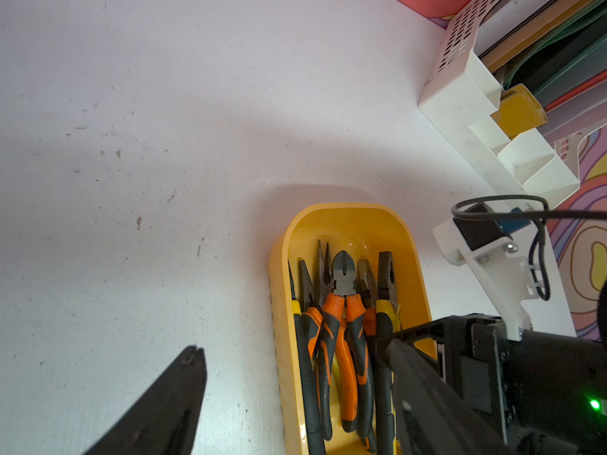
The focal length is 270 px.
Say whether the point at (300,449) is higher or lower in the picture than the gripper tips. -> lower
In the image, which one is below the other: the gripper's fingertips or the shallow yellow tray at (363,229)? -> the gripper's fingertips
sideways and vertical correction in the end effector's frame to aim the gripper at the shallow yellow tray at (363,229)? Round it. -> right by 0.08 m, down by 0.08 m
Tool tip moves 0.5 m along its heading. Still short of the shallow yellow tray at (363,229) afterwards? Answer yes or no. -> no
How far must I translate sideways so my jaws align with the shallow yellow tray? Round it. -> right by 0.08 m
